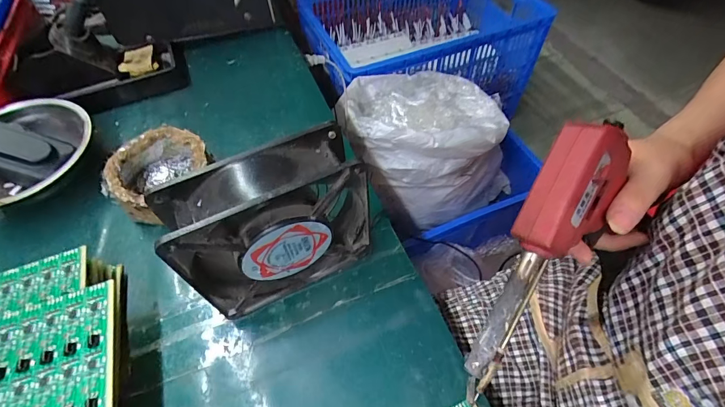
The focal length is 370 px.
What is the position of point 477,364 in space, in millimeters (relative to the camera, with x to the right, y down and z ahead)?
(68, 95, 220)

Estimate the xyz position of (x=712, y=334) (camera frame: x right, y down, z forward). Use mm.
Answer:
(175, 66, 186)

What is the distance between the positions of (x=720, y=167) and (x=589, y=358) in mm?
182

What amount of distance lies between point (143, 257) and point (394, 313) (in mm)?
211

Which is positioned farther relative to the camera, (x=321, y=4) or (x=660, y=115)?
(x=660, y=115)

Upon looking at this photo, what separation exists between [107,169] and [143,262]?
0.274ft

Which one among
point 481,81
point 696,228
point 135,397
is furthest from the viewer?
point 481,81

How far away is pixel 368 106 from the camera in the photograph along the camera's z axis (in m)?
0.955

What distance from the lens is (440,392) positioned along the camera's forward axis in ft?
0.819

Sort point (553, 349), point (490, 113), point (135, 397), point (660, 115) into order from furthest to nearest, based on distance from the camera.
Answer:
1. point (660, 115)
2. point (490, 113)
3. point (553, 349)
4. point (135, 397)

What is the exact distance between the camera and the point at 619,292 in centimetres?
25.4

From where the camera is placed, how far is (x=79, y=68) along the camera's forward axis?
36.5cm

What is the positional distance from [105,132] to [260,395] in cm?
31.6

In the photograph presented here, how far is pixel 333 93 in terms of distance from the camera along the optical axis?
1051mm

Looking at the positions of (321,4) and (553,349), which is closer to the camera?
(553,349)

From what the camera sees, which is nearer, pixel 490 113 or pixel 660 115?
pixel 490 113

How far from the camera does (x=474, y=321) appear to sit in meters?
0.377

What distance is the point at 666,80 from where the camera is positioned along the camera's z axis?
68.22 inches

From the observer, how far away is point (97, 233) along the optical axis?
32.0 centimetres

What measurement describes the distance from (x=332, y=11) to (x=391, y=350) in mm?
1439

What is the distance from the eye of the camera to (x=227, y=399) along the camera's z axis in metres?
0.248

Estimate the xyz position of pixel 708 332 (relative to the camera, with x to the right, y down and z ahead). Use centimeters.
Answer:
(17.5, 6.5, 18.7)

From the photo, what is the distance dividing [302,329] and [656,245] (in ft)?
0.794
